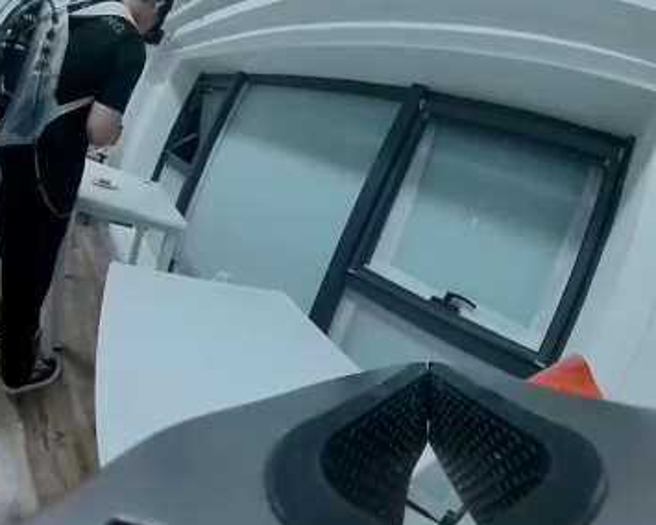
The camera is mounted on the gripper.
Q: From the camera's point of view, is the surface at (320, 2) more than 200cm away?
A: Nope.
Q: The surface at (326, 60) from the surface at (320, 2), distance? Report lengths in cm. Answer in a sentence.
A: They're about 28.6cm apart.
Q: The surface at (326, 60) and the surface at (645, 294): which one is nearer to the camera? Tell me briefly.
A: The surface at (645, 294), I think.
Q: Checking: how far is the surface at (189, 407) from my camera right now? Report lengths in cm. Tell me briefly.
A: Around 45.1cm.
